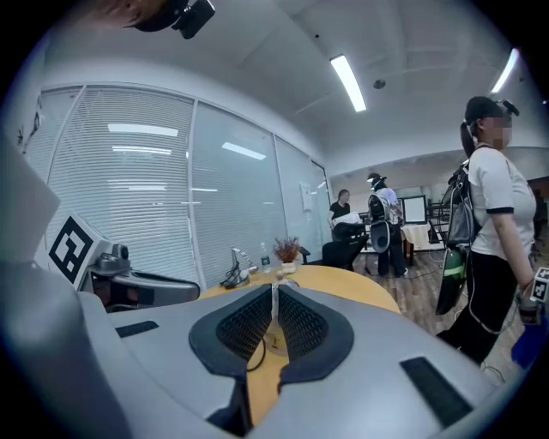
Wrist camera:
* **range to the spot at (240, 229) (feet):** 3.7
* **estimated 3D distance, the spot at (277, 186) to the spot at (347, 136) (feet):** 8.7
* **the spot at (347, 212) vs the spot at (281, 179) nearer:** spot at (281, 179)
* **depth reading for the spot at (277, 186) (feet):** 5.2
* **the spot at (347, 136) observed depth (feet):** 8.7
